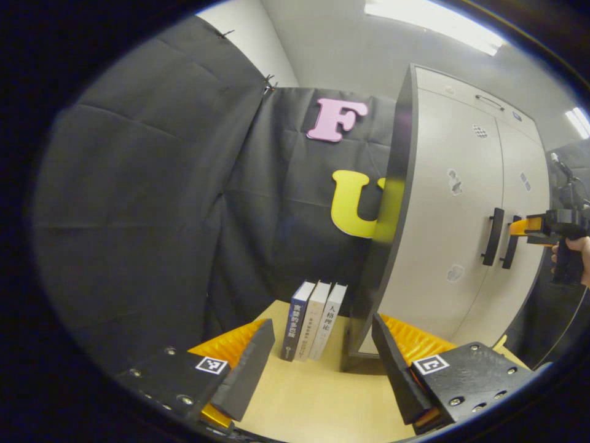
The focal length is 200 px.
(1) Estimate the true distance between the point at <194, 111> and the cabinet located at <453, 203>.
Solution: 97.8cm
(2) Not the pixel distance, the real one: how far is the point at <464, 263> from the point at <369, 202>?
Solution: 58.6cm
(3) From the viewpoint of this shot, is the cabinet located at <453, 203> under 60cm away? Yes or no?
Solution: Yes
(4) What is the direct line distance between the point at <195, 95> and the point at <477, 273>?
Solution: 120.2cm
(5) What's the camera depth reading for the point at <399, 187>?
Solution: 41.4cm
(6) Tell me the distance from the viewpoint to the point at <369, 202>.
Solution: 86.1cm
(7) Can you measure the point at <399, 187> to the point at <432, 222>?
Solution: 12.6cm
